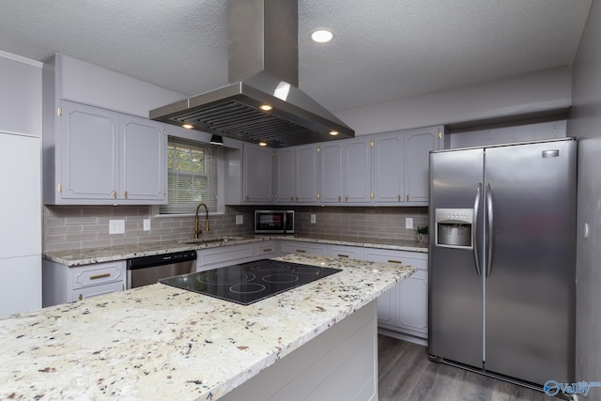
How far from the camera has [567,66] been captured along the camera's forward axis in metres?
2.55

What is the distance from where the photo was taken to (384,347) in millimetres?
2982

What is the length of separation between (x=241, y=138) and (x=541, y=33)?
211 cm

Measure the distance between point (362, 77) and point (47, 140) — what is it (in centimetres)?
275

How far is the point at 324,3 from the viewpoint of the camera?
177cm

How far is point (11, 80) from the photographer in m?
2.49

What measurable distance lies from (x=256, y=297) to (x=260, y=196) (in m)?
2.98

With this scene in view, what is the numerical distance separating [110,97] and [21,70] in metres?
0.65

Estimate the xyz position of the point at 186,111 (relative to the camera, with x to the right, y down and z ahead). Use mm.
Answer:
(-508, -397, 1385)

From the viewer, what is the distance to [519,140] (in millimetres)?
3066

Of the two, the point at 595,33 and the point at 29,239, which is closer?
the point at 595,33

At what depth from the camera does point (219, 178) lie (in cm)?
412

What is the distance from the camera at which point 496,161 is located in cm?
241

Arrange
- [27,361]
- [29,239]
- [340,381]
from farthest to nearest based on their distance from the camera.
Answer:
1. [29,239]
2. [340,381]
3. [27,361]

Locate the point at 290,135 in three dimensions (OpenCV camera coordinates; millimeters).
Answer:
(-58, -380, 1826)

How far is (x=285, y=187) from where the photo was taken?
4.34 meters

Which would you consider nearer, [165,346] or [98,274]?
[165,346]

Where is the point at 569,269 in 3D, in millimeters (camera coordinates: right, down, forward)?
(1862, 474, 2152)

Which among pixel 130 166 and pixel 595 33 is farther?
pixel 130 166

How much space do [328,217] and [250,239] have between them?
1.15 m

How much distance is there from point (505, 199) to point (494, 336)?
107cm

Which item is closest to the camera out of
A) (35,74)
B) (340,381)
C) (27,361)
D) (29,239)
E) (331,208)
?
(27,361)

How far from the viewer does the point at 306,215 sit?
451 cm
